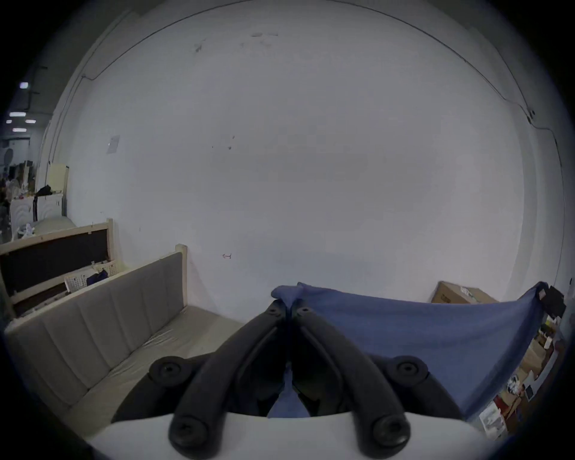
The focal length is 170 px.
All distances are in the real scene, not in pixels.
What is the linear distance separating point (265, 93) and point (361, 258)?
98.2 centimetres

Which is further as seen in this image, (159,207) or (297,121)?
(159,207)

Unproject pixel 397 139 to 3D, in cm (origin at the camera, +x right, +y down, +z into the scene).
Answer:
(55.3, -46.3, 66.3)

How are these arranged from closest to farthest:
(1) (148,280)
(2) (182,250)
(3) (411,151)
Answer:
1. (1) (148,280)
2. (3) (411,151)
3. (2) (182,250)

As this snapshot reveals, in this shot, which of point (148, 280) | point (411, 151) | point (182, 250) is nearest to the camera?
point (148, 280)

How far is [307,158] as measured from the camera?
2.414 feet

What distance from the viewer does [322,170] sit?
2.415 ft

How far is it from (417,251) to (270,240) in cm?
77.8

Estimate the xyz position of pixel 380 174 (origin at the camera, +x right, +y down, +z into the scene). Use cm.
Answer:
(44.1, -26.8, 70.5)

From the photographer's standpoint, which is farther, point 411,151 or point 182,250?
point 182,250

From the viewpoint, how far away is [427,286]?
0.746m

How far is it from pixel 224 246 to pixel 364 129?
36.18 inches

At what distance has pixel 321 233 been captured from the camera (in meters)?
0.776

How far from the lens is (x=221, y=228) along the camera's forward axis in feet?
2.722

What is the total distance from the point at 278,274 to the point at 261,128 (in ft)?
2.385

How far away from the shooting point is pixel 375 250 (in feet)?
2.486

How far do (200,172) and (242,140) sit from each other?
11.03 inches

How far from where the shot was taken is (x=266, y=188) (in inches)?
30.57

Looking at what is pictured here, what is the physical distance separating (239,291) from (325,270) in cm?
47.6

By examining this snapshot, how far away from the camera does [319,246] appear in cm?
78.5

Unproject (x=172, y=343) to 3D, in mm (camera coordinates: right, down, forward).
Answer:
(-548, 538, 572)

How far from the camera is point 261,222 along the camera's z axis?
80.1 cm

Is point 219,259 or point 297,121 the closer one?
point 297,121
